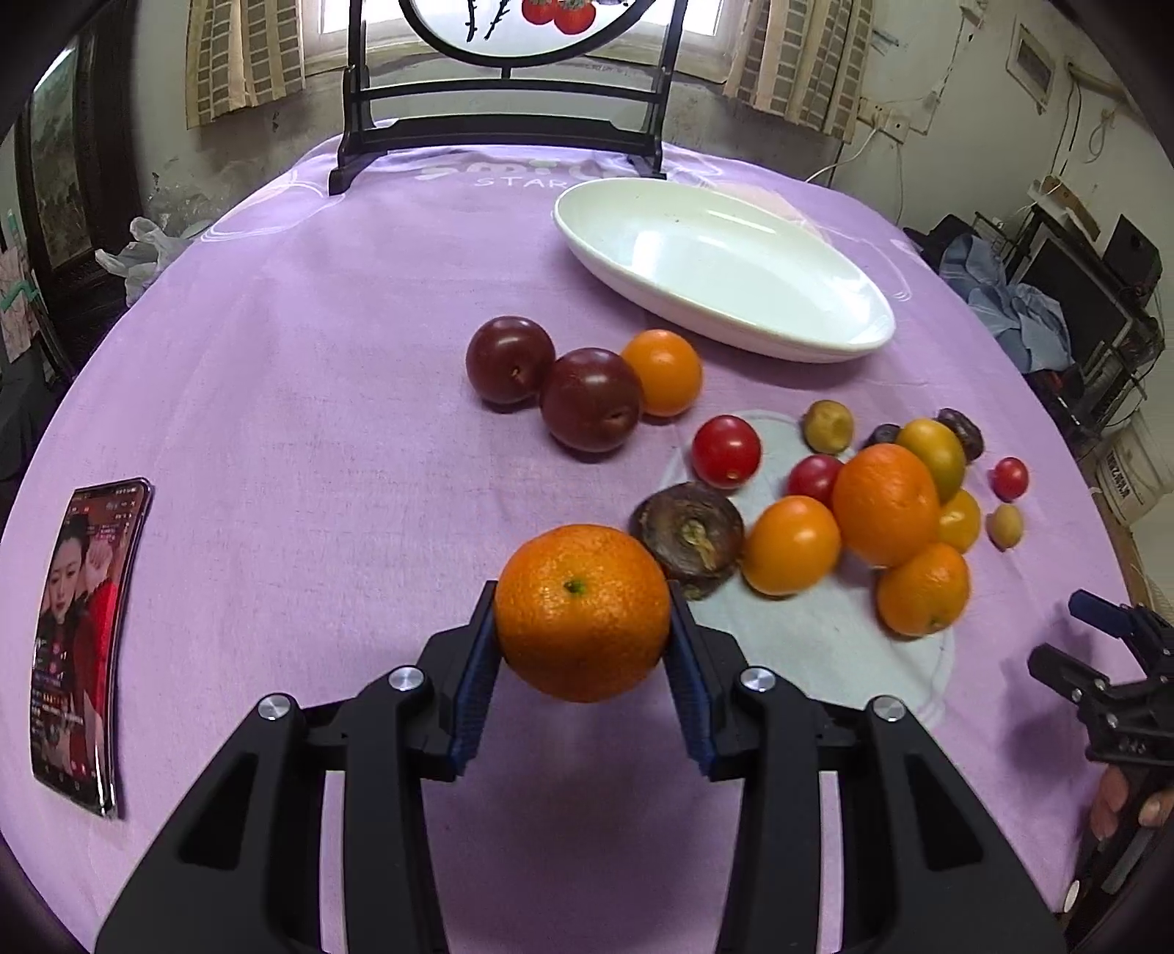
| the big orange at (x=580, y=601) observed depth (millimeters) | 94 |
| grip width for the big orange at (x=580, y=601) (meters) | 0.04 |
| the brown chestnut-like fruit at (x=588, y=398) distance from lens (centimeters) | 16 |
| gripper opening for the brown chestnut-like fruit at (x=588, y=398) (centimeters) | 4 |
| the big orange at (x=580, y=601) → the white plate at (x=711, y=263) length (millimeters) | 299 |
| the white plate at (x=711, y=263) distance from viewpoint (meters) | 0.30 |
